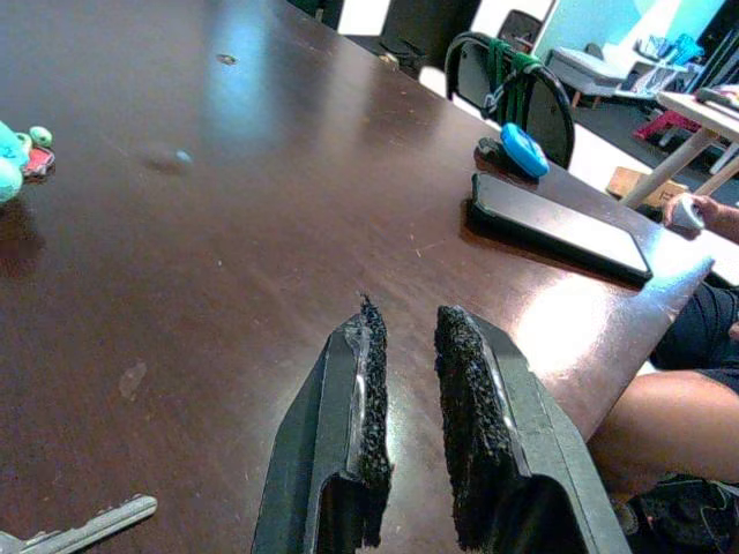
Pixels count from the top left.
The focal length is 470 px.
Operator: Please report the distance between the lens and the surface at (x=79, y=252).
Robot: 230 mm, roughly.
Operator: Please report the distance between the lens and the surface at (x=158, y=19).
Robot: 537 mm, roughly.
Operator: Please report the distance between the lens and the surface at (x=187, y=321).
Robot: 216 mm, roughly.
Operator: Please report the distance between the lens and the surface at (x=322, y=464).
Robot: 67 mm, roughly.
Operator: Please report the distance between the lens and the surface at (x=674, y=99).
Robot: 1132 mm, roughly.
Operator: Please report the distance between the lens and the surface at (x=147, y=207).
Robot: 271 mm, roughly.
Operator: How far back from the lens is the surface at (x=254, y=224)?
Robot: I'd say 289 mm.
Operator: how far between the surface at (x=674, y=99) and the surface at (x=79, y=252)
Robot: Around 1331 mm, point to point.
